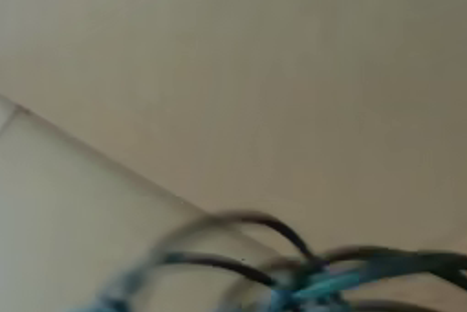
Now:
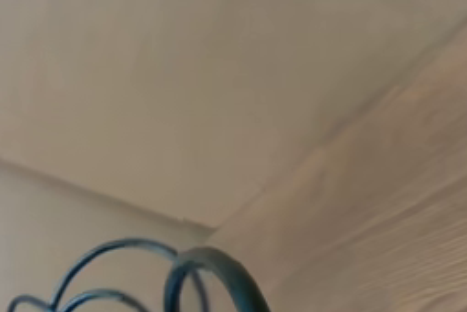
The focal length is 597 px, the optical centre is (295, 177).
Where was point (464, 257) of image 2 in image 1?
out of view
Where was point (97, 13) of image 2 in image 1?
[292, 47]
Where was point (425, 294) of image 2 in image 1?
out of view
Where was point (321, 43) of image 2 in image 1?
out of view
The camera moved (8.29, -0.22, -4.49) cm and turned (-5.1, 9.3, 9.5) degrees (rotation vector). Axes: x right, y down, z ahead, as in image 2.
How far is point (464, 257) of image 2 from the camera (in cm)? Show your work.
Same point in image 1: out of view, so can't triangulate
Depth ≈ 45.4 cm
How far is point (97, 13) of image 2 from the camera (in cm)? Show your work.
Same point in image 1: (292, 47)
Lens distortion: small
Without the rotation = (292, 47) rotated by (5.1, -9.3, -9.5) degrees = (166, -2)
Parallax in x = 166 − 97 = 69 px
Pixels from centre = 166 − 295 = -129 px
Depth = (focal length × move right − pixels from centre × move ahead) / parallax = (597 × 8.29 − (-129) × (-4.49)) / 69 = (4949.13 − 579.21) / 69 = 4369.92 / 69 = 63.3 cm
